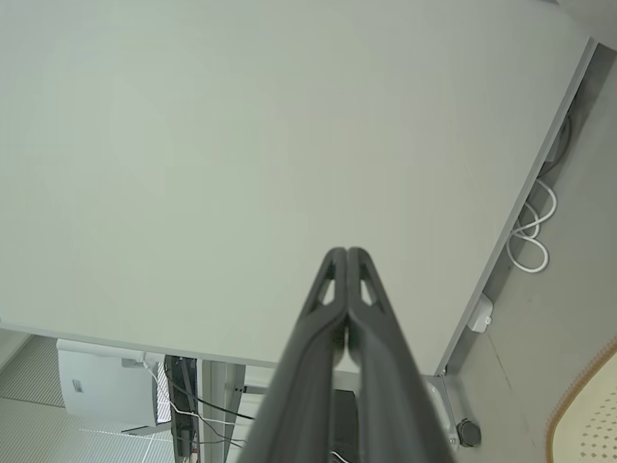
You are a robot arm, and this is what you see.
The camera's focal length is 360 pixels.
Q: Report the depth value at point 447,160.
a) 695 mm b) 1451 mm c) 6328 mm d) 3030 mm
A: a
Q: Estimate the depth separation of point 501,195 relative to point 430,9.
a) 79 mm b) 144 mm c) 44 mm
A: b
Q: what is distance of point 473,6 to the camera
a) 569 mm b) 272 mm
A: a
Q: From the camera, how far is point 301,4?
a) 986 mm b) 592 mm
A: b
Q: What's farther from the viewpoint: point 447,98 or point 231,314?
a) point 231,314 b) point 447,98
A: a
